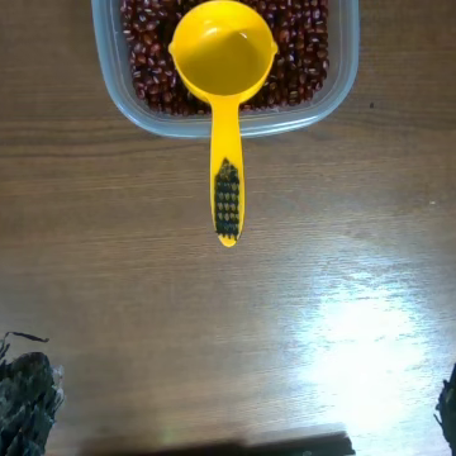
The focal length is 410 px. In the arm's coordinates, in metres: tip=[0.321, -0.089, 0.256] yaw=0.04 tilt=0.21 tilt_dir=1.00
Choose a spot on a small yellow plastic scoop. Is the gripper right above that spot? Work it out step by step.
Small yellow plastic scoop: pixel (222, 46)
Where the gripper would land: (222, 213)
Error right in the image ≈ 0.003 m
Error up in the image ≈ 0.104 m
Image right, in the arm's axes = (cos(yaw), sin(yaw)) = (cos(0.04), sin(0.04)) = (0.999, 0.040)
Image up, in the arm's axes = (-sin(yaw), cos(yaw)) = (-0.040, 0.999)
Move = error right × image right + error up × image up = 0.003 × (0.999, 0.040) + 0.104 × (-0.040, 0.999) = (-0.001, 0.104) m
Target = tip + move = (0.321, -0.089) + (-0.001, 0.104) = (0.320, 0.015) m
Distance to move = √((-0.001)² + 0.104²) = 0.104 m
Lined up (within 0.02 m)? 0.104 ≥ 0.02, so no
